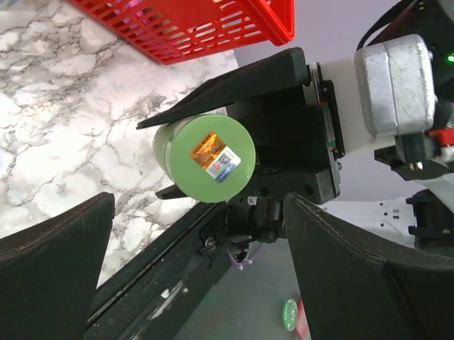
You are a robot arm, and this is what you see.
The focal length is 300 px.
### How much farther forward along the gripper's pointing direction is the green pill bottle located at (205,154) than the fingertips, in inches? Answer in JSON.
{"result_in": 0.9}

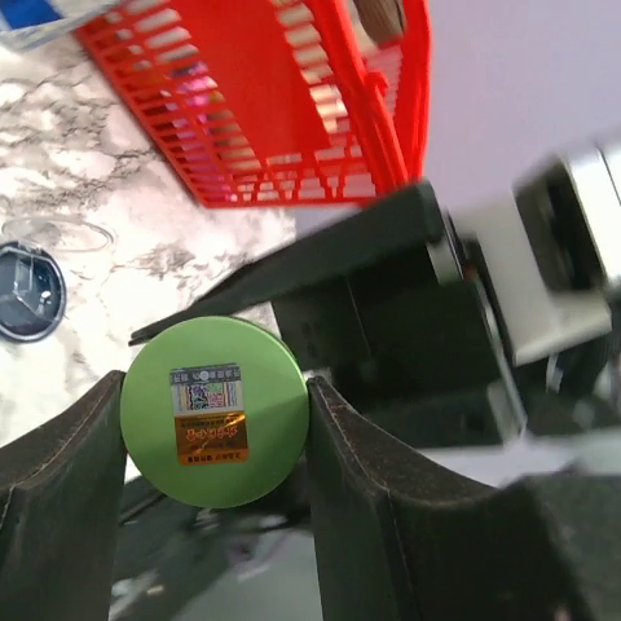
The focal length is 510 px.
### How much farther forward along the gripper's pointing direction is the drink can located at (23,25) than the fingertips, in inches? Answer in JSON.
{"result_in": 12.1}

